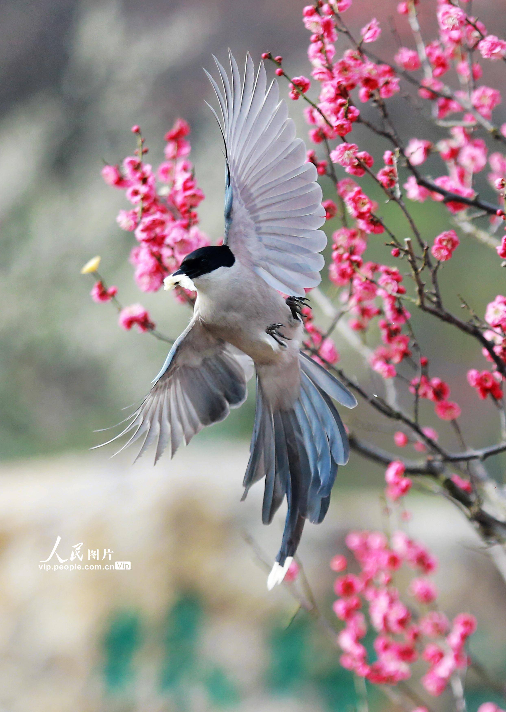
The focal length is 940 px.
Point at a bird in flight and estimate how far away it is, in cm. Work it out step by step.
Position in the image: (255, 317)
Opposite edges: (250, 60), (267, 586)
Apparent size = sqrt((267 - 250)^2 + (586 - 60)^2) = 526 px
Real size ≈ 41.0 cm
Depth = focal length * real size / apparent size = 940 * 41.0 / 526 = 73.3 cm
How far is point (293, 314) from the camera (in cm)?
75.7
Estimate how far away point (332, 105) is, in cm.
78.3
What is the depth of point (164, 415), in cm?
80.7
